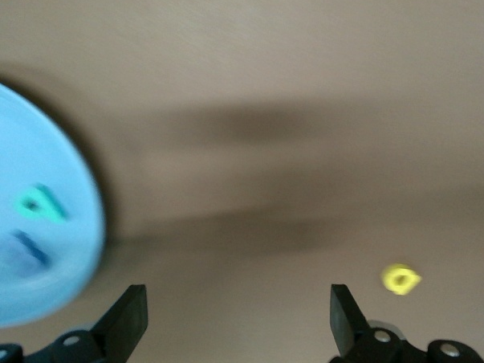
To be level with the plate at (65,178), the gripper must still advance 64 mm.
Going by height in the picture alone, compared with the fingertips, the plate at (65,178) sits higher.
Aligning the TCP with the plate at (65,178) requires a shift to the left.
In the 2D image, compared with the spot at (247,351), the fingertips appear higher.
